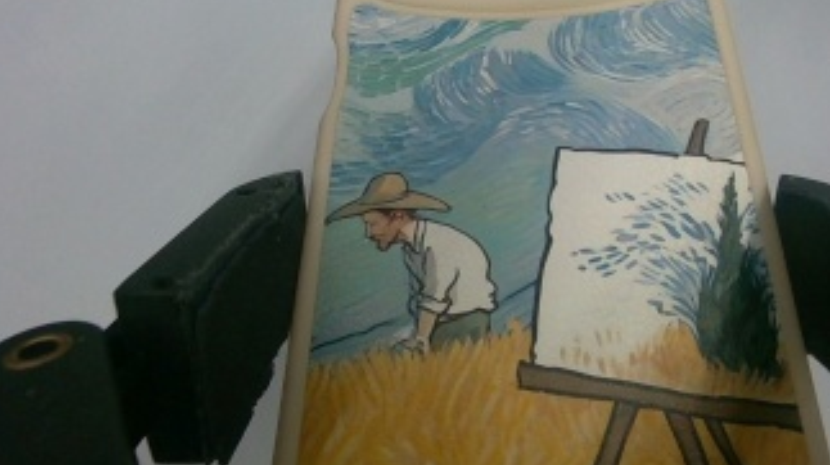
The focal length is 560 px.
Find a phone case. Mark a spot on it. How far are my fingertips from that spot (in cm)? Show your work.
Where the fingertips would meet: at (535, 204), depth ≈ 11.4 cm
Phone case: at (546, 330), depth ≈ 7.7 cm
Forward = object depth − fingertip depth = 7.7 − 11.4 = -3.7 cm
Right of the fingertips ≈ -0.2 cm
Down from the fingertips ≈ 1.5 cm
Straight-line distance = √(forward² + right² + down²) = √((-3.7)² + (-0.2)² + 1.5²) = 4.0 cm
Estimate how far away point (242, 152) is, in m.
0.215
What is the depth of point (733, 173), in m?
0.087
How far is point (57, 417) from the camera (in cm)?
5.1
